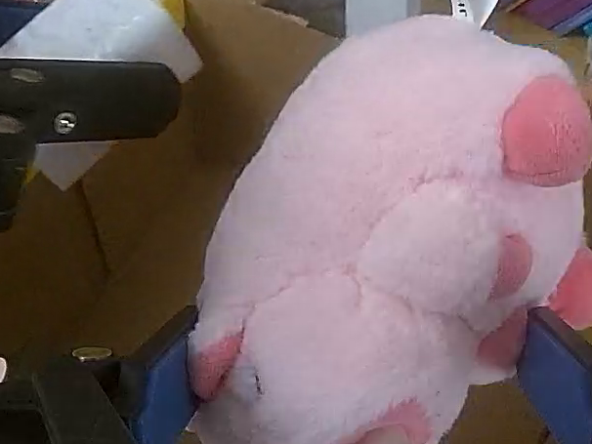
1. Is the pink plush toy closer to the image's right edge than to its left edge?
yes
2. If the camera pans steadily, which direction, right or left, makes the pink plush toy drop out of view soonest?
left
